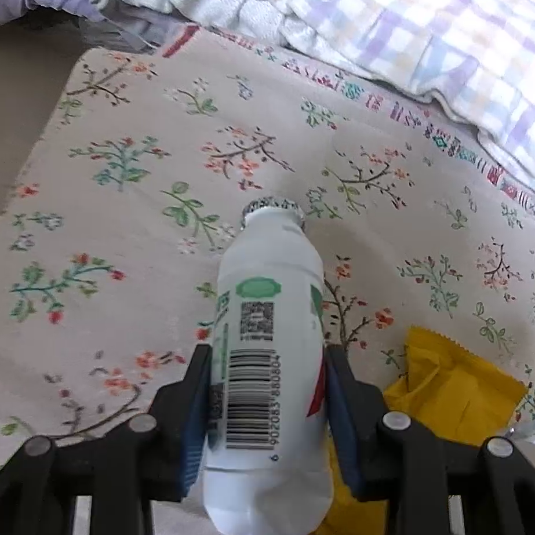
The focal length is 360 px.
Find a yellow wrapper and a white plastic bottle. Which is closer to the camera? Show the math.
Yellow wrapper: pixel (451, 396), depth ≈ 13.8 cm
White plastic bottle: pixel (268, 361), depth ≈ 9.7 cm
Depths: 9.7 < 13.8
Answer: white plastic bottle
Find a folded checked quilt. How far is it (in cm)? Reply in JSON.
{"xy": [399, 31], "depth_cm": 23.5}
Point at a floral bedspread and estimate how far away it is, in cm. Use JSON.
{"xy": [120, 228], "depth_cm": 16.2}
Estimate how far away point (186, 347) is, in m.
0.145
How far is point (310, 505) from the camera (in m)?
0.081
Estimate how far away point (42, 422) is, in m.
0.110
